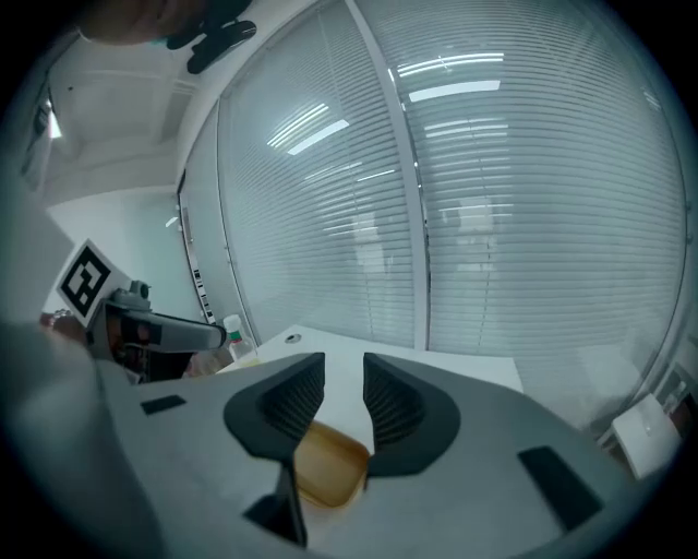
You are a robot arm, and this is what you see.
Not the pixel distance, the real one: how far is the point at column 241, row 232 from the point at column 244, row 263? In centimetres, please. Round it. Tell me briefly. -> approx 18cm
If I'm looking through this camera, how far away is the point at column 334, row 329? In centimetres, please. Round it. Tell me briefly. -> Roughly 63cm from the viewpoint.
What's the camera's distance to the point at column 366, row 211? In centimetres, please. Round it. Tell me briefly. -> Somewhere near 45cm.
